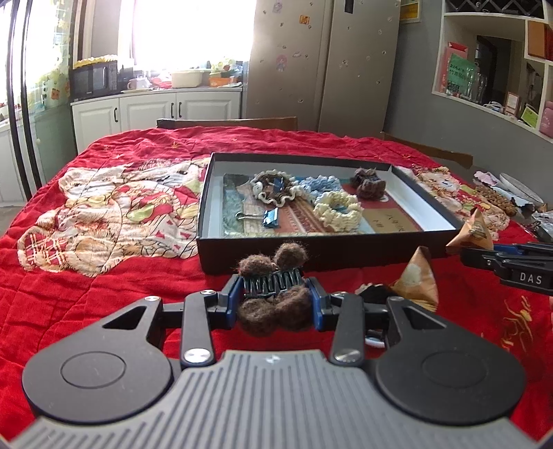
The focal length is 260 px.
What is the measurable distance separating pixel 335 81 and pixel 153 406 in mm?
1609

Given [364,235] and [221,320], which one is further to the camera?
[364,235]

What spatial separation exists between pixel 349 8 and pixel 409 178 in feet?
4.547

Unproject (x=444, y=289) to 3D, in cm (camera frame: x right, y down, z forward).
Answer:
(18.3, 7.5, 22.4)

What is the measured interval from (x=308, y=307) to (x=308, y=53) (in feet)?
4.899

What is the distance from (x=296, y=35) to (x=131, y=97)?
1.191 metres

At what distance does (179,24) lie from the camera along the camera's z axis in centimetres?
159.9

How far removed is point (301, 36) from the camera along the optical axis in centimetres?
116.9

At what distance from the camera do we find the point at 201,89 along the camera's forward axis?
1569mm

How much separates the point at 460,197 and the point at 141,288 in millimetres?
583

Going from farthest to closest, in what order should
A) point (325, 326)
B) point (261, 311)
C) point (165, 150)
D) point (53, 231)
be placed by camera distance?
1. point (165, 150)
2. point (53, 231)
3. point (261, 311)
4. point (325, 326)

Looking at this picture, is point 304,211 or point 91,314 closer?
point 91,314

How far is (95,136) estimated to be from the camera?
155.9 centimetres

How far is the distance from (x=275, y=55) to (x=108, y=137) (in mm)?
1073

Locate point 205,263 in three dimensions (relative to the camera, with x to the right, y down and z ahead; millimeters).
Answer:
(-59, 38, 215)

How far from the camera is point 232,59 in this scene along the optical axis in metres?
1.660

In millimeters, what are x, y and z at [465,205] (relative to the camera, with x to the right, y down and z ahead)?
(389, -29, 418)

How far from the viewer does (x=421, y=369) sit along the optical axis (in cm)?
4.9

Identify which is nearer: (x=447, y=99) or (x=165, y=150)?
(x=165, y=150)

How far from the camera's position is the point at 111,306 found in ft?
0.574

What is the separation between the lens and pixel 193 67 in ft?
5.691

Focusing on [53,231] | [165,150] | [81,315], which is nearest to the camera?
[81,315]

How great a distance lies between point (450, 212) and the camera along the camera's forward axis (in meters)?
0.293
